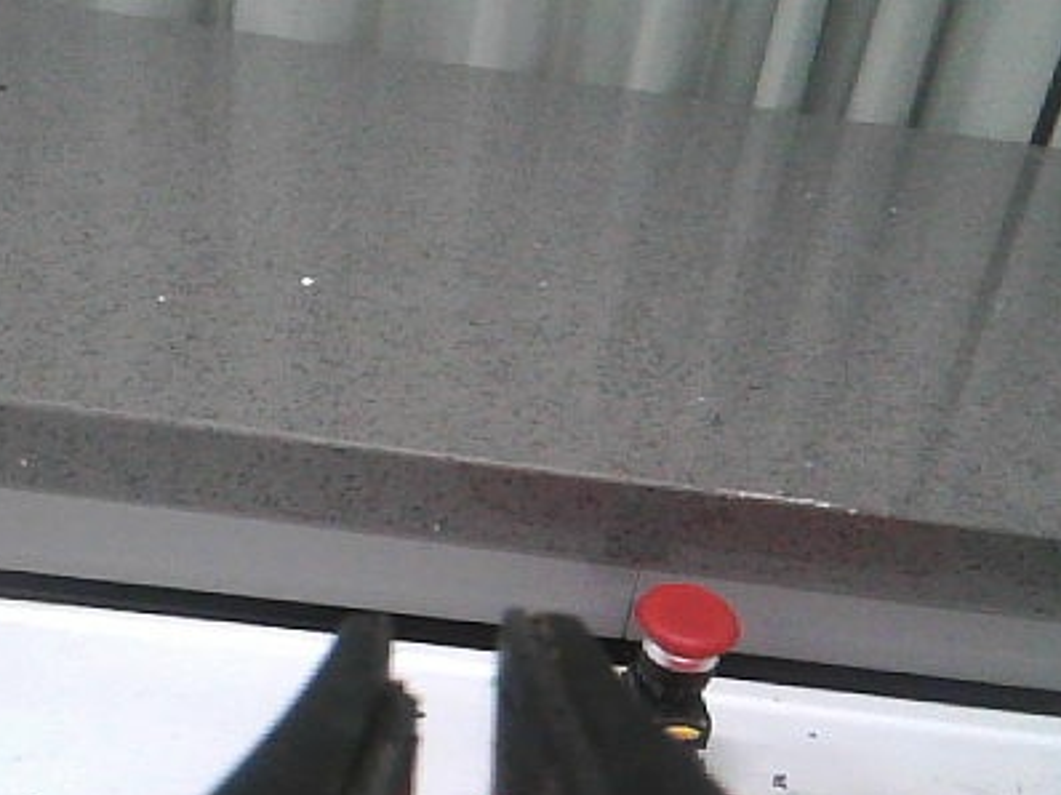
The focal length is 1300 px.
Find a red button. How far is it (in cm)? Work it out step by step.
Pixel: (686, 620)
Endpoints: (638, 621), (739, 621)
Apparent span = 739 − 638 = 101 px
Real span ≈ 3.8 cm
Distance from the camera = focal length × real span ÷ apparent span = 1300 × 3.8 ÷ 101 = 48.9 cm
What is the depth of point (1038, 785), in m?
0.55
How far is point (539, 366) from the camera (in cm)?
61.2
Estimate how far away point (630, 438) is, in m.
0.56
